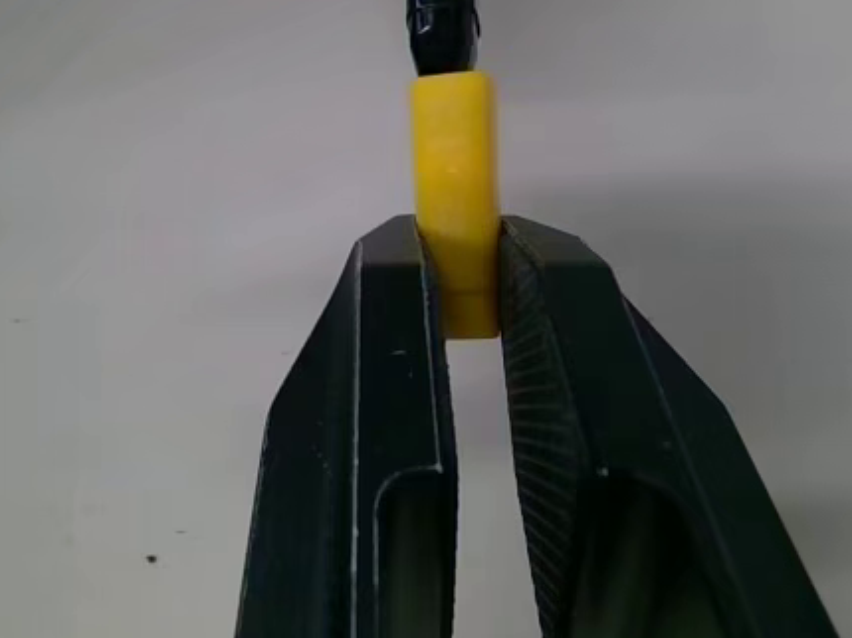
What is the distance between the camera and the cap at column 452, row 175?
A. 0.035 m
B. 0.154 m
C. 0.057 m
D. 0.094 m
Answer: D.
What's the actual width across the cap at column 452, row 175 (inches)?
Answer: 0.4 in
